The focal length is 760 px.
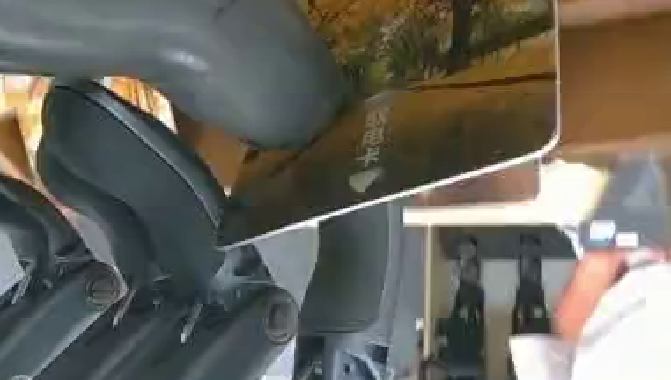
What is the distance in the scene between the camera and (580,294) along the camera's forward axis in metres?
1.104

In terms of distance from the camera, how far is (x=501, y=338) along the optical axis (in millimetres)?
2321

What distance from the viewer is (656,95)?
0.634ft

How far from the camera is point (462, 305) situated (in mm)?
2415

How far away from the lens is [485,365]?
2215 mm

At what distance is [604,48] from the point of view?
0.670ft

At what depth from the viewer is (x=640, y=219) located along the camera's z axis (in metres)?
0.570

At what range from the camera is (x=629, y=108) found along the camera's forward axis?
0.195 m

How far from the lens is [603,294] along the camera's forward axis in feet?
3.557
